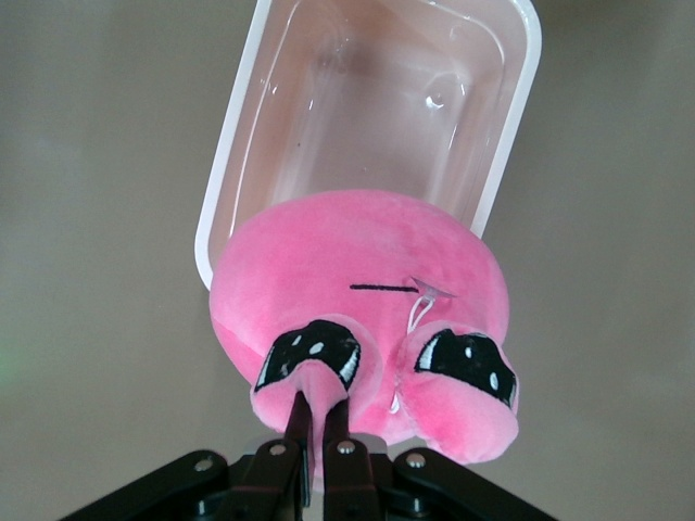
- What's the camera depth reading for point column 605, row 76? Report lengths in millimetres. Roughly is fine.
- 466 mm
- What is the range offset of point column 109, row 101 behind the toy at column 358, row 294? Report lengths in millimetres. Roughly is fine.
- 309 mm
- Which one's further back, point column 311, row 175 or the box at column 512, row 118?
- Point column 311, row 175
